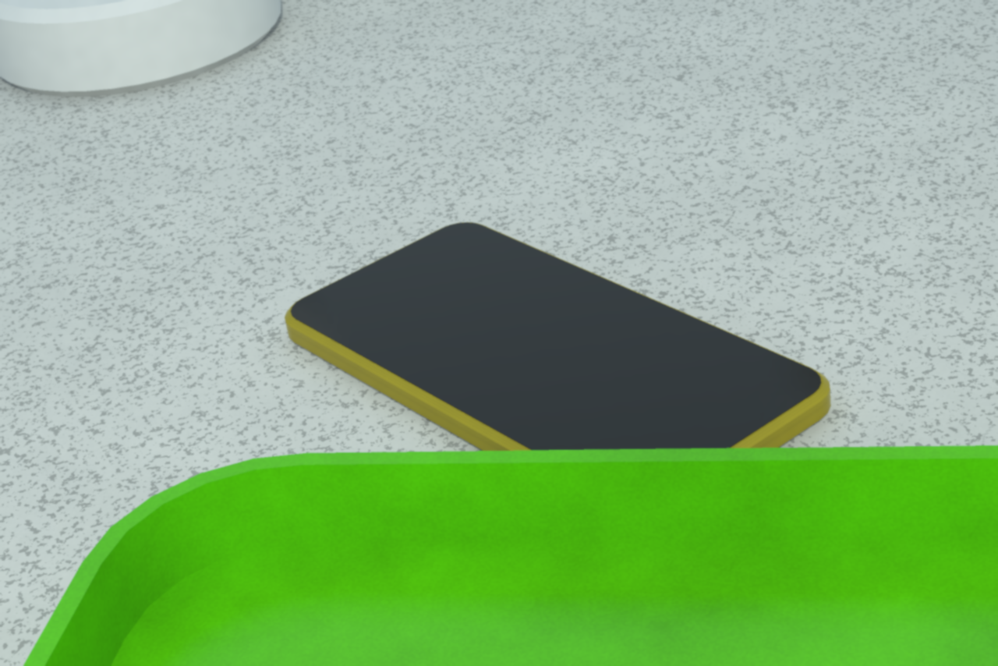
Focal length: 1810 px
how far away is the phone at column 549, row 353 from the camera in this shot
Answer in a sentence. The photo places the phone at column 549, row 353 at a depth of 46.1 cm.
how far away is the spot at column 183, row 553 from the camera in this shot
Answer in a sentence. The photo places the spot at column 183, row 553 at a depth of 40.6 cm.
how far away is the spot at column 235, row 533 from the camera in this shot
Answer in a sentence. The photo places the spot at column 235, row 533 at a depth of 41.1 cm.
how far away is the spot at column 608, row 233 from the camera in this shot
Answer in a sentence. The photo places the spot at column 608, row 233 at a depth of 53.0 cm.
